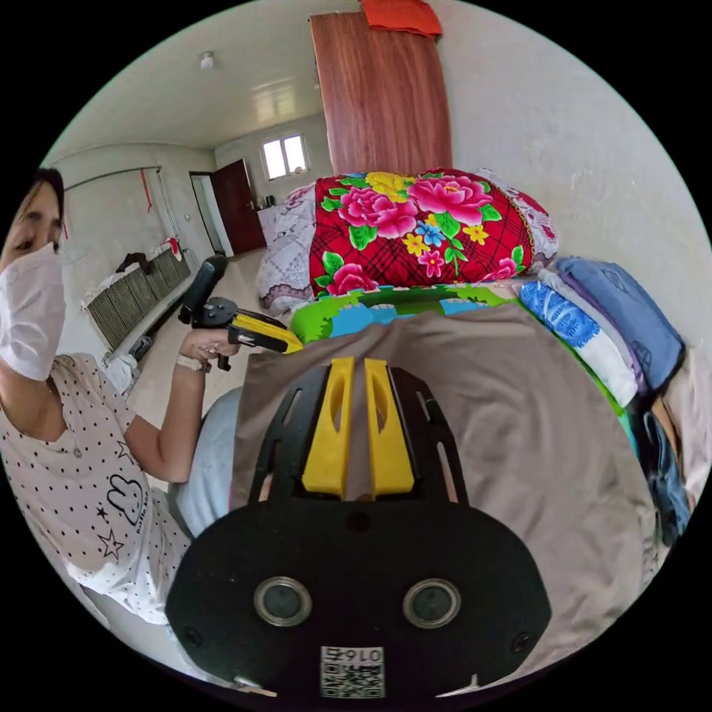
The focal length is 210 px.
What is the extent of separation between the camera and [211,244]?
12.738 feet

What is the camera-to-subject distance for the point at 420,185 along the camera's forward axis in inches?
24.58

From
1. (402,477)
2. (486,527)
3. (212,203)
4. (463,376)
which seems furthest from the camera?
(212,203)

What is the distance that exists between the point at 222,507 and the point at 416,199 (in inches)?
41.40

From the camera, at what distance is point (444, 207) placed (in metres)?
0.56

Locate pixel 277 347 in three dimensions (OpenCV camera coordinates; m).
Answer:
(-0.157, -0.027, 0.401)

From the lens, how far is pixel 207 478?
0.33 metres

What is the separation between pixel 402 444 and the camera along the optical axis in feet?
0.23

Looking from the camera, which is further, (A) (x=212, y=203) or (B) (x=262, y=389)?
(A) (x=212, y=203)

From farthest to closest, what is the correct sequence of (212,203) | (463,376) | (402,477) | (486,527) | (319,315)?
(212,203)
(319,315)
(463,376)
(402,477)
(486,527)

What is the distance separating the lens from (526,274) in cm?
58.9

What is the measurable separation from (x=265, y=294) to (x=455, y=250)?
1.895ft

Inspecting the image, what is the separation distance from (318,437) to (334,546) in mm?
39

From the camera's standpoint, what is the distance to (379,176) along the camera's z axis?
0.66m

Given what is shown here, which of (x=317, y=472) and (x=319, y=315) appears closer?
(x=317, y=472)

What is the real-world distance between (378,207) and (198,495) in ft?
3.07

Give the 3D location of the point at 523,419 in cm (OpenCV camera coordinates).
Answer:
(26.7, 9.3, 26.4)

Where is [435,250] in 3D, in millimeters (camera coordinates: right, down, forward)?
(232, -320, 533)

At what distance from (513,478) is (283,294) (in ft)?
2.12

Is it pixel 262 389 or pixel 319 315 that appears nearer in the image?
pixel 262 389

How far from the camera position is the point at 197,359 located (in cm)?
34.5

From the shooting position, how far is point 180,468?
0.32 m

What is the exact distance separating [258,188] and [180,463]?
5.47 metres
